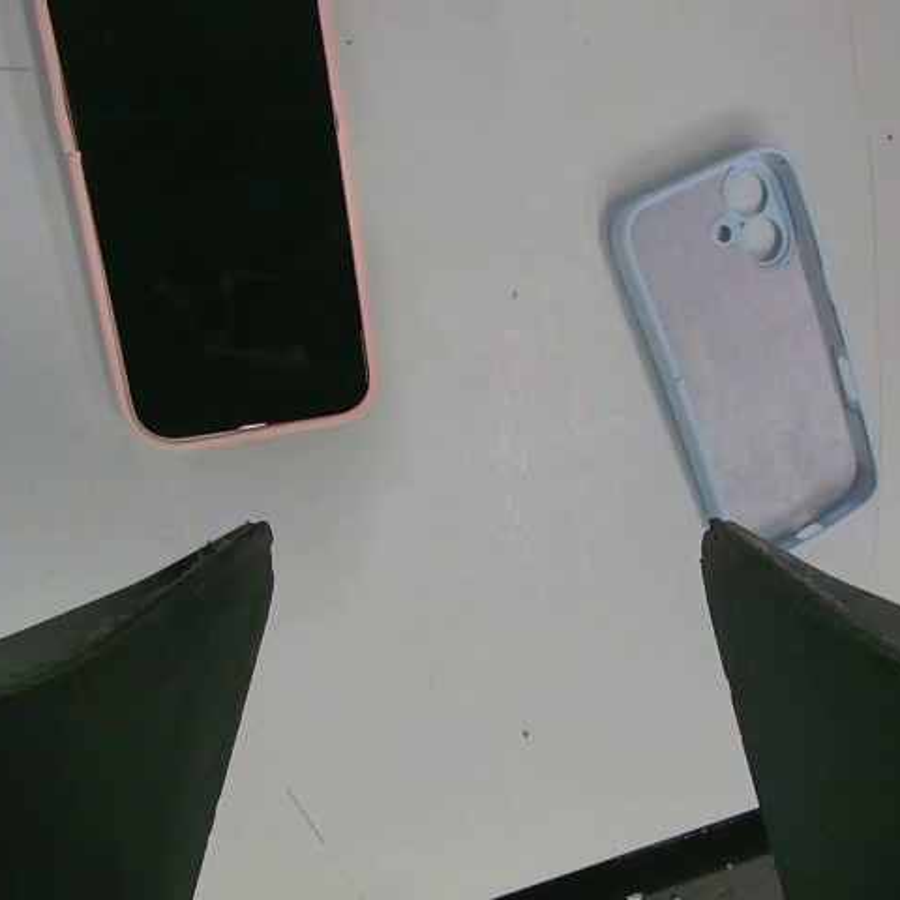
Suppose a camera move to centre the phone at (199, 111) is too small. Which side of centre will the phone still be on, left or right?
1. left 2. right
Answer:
1
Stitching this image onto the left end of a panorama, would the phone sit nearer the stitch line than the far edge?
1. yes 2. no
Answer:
2
